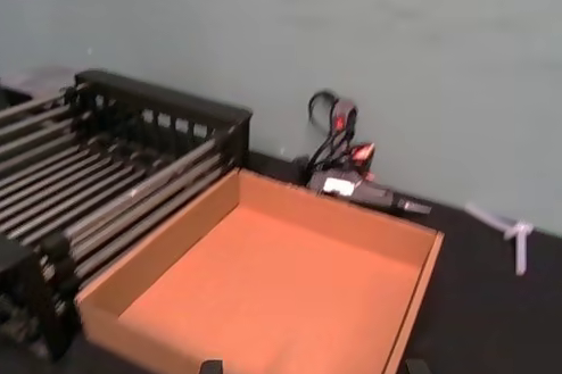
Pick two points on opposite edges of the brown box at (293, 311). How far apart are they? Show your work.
True span ~ 20.0 cm
Edges: (131, 250), (401, 352)
Span in the image = sqrt((401 - 131)**2 + (352 - 250)**2) = 289 px
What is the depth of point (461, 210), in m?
0.474
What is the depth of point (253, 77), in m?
0.502
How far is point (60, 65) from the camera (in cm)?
62.9
